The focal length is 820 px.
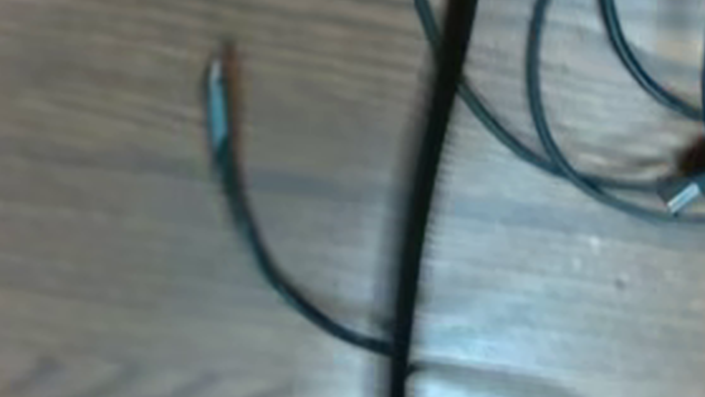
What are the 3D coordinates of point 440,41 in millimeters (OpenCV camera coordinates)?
(31, -54, 280)

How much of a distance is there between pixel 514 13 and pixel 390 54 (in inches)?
1.76

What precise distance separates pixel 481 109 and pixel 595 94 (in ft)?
0.133

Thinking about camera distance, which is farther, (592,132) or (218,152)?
(218,152)

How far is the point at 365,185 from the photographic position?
304mm

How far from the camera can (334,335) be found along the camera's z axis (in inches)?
13.01

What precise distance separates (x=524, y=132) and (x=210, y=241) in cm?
12.4

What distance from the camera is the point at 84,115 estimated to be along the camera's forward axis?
307 mm

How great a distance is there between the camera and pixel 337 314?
1.072ft

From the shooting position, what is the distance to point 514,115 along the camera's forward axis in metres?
0.286

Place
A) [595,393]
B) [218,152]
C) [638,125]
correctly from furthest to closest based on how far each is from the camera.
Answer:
[595,393] > [218,152] > [638,125]

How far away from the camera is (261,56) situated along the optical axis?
290 mm

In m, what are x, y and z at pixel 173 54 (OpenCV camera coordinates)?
(-0.060, -0.049, 0.294)

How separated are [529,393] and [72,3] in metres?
0.222

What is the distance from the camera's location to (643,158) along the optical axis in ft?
0.938

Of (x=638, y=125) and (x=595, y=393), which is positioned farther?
(x=595, y=393)

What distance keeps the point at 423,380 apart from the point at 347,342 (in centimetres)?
3.5

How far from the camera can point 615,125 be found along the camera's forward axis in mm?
283

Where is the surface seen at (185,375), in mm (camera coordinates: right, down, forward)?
(-64, 70, 346)

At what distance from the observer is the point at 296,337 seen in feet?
1.091

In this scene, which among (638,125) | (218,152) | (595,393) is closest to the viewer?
(638,125)

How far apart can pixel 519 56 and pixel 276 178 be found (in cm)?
9.8

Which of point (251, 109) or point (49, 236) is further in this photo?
point (49, 236)
